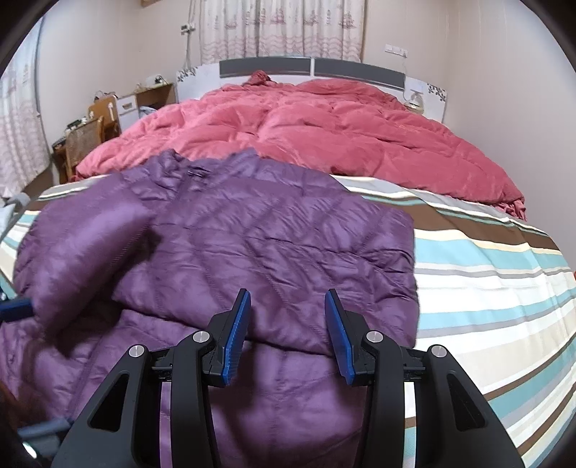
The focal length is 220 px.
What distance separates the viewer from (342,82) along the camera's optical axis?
1438mm

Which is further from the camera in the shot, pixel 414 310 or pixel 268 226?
pixel 268 226

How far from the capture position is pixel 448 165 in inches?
20.70

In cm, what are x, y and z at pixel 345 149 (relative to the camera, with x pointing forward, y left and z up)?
(46.3, -12.6, 21.1)

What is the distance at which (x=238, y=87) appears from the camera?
4.236 ft

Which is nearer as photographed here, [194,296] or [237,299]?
[237,299]

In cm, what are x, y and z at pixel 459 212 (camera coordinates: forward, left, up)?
(27.9, -27.1, 4.8)

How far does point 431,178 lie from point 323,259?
491 mm

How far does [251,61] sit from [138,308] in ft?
7.462

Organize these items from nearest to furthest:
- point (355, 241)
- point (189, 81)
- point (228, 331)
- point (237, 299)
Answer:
point (228, 331) < point (237, 299) < point (355, 241) < point (189, 81)

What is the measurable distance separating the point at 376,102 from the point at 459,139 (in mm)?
861

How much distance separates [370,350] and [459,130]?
237.7cm

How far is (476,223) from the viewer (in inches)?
10.41

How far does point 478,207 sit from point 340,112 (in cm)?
61.6

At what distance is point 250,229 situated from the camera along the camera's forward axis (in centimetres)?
18.2

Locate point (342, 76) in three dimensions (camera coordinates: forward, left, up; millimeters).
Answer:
(1604, -482, 1539)

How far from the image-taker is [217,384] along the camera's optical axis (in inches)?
2.41

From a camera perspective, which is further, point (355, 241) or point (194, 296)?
point (355, 241)

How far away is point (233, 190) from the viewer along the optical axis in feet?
0.768

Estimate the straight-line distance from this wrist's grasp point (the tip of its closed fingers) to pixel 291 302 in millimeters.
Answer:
9

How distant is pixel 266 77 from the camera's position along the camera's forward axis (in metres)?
1.489

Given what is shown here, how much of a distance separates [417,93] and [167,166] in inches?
94.30

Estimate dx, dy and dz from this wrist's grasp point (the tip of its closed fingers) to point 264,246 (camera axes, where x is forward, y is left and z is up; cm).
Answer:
(3.9, 2.0, 3.4)

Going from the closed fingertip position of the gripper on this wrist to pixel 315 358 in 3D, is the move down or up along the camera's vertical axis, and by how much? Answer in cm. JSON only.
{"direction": "down", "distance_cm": 3.4}

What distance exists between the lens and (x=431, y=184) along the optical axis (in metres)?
0.456

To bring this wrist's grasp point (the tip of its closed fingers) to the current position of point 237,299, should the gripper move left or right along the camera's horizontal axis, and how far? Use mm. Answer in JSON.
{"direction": "left", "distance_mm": 26}

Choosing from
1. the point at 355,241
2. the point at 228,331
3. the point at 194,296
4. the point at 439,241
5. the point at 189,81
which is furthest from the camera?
the point at 189,81
